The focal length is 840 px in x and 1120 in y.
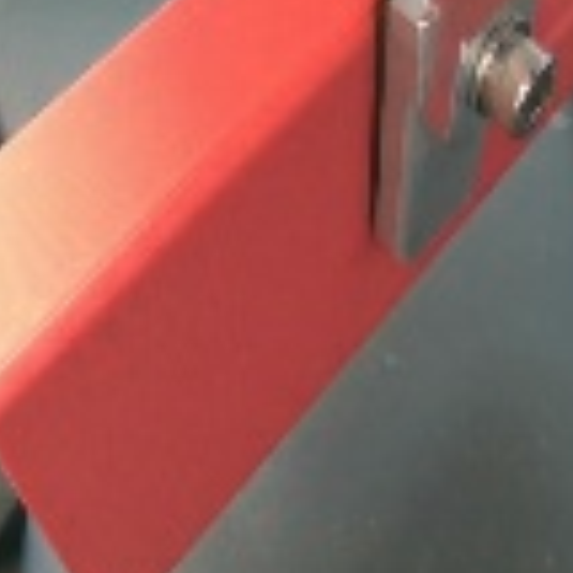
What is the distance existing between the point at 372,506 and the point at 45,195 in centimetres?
16.3

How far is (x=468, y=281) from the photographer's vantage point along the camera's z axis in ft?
0.948

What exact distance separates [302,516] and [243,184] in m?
0.149

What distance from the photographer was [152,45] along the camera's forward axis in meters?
0.125

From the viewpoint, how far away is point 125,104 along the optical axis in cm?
12.0

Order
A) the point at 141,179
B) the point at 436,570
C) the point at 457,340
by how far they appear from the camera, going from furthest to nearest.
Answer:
the point at 457,340
the point at 436,570
the point at 141,179

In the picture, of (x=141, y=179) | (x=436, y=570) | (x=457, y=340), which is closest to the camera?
(x=141, y=179)

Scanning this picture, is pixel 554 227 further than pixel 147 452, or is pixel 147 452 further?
pixel 554 227

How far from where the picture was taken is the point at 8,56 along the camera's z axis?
1.108ft

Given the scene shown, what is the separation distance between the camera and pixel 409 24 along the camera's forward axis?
11.9 centimetres

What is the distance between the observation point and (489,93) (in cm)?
12.4

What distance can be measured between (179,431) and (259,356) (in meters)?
0.017

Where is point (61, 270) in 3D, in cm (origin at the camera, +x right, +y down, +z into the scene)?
(-2.9, -0.2, 10.9)

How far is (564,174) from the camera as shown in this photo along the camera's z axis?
309 millimetres

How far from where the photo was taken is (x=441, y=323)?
28.1 centimetres

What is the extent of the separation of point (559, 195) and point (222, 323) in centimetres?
21.0

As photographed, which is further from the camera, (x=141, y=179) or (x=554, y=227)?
(x=554, y=227)

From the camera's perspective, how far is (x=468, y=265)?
29.2cm

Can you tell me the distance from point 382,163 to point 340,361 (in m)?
0.038

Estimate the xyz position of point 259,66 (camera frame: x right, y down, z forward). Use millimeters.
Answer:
(-4, -23, 120)

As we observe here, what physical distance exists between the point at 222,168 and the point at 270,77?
13 mm

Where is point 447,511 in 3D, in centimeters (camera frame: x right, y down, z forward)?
(4.9, 5.1, 25.2)

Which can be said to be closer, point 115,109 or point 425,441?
point 115,109
